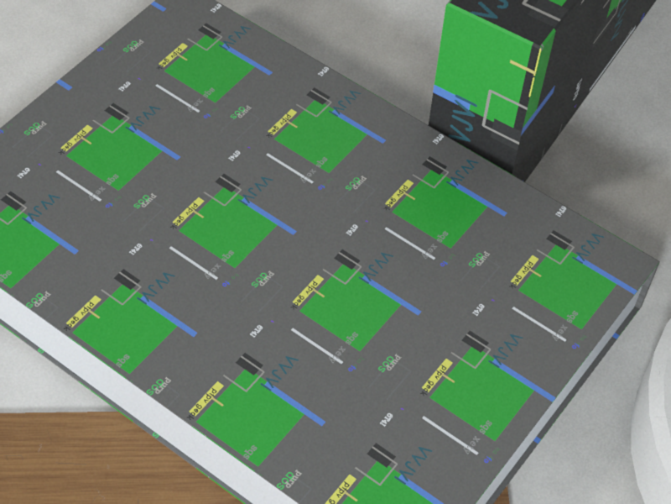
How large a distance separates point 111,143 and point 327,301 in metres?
0.103

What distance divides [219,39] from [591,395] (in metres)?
0.196

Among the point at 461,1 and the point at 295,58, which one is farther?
the point at 295,58

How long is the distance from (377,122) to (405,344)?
97 mm

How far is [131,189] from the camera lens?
489 millimetres

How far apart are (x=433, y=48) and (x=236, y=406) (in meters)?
0.207

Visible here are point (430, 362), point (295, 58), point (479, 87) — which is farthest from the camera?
point (295, 58)

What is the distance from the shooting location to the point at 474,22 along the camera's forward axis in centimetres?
46.4

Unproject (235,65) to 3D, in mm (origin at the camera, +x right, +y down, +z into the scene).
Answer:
(-38, -71, 525)

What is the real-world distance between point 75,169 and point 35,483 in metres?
0.113

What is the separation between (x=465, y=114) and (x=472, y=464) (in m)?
0.136

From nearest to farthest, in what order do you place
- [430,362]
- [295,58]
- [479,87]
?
[430,362]
[479,87]
[295,58]

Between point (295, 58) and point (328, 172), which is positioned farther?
point (295, 58)

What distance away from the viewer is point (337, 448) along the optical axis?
433mm

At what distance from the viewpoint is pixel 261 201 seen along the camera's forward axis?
0.488 metres

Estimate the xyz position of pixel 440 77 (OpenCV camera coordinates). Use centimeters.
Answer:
(3.8, -6.3, 49.4)

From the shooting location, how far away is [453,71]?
488 millimetres

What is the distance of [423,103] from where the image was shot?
56.0 cm

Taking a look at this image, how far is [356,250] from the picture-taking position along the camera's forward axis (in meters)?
0.477

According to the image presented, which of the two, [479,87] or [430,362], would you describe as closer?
[430,362]

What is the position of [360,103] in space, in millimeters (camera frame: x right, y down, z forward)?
(9, -56, 517)

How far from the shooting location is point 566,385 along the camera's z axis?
1.532 ft

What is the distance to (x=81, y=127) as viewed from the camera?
1.655 ft
